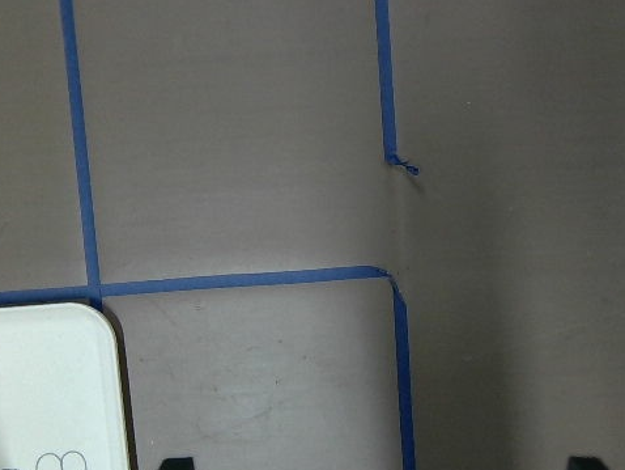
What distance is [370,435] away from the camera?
478 millimetres

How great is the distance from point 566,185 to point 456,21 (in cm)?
14.9

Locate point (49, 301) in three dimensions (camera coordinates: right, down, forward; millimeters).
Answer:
(-208, 53, 487)

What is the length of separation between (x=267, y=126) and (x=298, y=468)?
27.1cm

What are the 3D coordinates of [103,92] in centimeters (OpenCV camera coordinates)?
(-15.9, -10.9, 47.5)

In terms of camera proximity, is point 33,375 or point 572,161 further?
point 33,375

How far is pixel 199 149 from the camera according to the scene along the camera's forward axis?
1.553ft

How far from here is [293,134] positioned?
18.44 inches

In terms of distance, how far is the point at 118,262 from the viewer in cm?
48.2

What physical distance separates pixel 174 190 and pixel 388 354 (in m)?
0.21

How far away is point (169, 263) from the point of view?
1.574 feet

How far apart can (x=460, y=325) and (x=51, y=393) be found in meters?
0.33

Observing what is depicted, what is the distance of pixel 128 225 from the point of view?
1.575ft

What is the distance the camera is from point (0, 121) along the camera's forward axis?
0.48 metres

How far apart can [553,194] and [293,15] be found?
240 mm

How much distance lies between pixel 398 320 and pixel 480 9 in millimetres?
243

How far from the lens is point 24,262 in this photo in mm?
486

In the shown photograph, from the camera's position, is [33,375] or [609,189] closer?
[609,189]

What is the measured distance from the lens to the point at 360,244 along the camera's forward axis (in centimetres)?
47.0

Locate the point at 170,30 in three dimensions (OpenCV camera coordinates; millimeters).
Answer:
(-107, -155, 470)
